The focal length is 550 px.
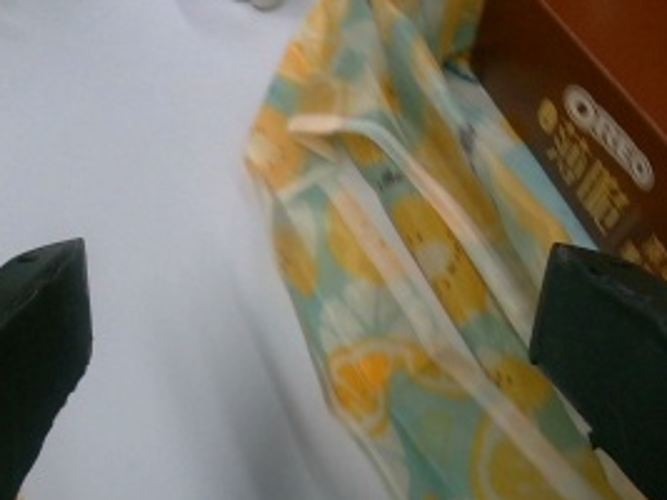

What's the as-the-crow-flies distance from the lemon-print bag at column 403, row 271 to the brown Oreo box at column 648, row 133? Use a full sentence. The actual distance between the lemon-print bag at column 403, row 271 and the brown Oreo box at column 648, row 133 is close to 7.9 cm.
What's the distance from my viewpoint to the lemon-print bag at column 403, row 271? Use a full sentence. From the lens, the lemon-print bag at column 403, row 271 is about 18.3 cm away.
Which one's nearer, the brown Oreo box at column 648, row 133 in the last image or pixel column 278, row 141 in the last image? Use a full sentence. In the depth comparison of the brown Oreo box at column 648, row 133 in the last image and pixel column 278, row 141 in the last image, the closer one is the brown Oreo box at column 648, row 133 in the last image.
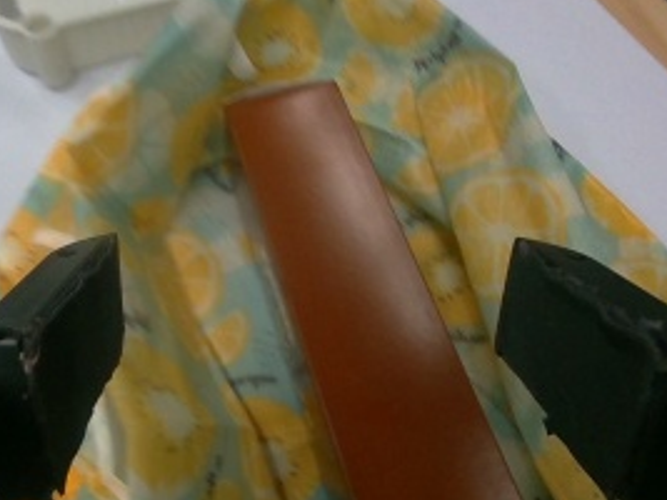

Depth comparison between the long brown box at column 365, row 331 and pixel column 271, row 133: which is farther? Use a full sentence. Of the two, the long brown box at column 365, row 331 and pixel column 271, row 133, the farther is pixel column 271, row 133.
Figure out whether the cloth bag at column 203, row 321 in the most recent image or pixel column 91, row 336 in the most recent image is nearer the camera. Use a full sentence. Of the two, pixel column 91, row 336 in the most recent image and the cloth bag at column 203, row 321 in the most recent image, the one nearest the camera is pixel column 91, row 336 in the most recent image.
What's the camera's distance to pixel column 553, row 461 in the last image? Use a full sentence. From the lens, pixel column 553, row 461 in the last image is about 17.5 cm away.
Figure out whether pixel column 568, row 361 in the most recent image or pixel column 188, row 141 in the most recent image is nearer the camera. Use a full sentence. Between pixel column 188, row 141 in the most recent image and pixel column 568, row 361 in the most recent image, the one closer to the camera is pixel column 568, row 361 in the most recent image.
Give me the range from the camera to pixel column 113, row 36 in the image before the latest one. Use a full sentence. Looking through the camera, pixel column 113, row 36 in the image before the latest one is about 26.4 cm away.
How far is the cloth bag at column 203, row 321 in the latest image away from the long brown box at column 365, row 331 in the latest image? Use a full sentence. The Euclidean distance from the cloth bag at column 203, row 321 in the latest image to the long brown box at column 365, row 331 in the latest image measures 7.8 cm.
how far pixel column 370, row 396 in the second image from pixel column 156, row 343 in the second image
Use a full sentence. Going straight from pixel column 370, row 396 in the second image to pixel column 156, row 343 in the second image covers 7.0 cm.
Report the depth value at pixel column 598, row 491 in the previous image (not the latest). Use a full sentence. The distance between the camera and pixel column 598, row 491 in the previous image (not the latest) comes out to 15.2 cm.
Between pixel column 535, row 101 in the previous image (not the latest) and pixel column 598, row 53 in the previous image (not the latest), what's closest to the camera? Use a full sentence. Of pixel column 535, row 101 in the previous image (not the latest) and pixel column 598, row 53 in the previous image (not the latest), the shallower in depth is pixel column 598, row 53 in the previous image (not the latest).
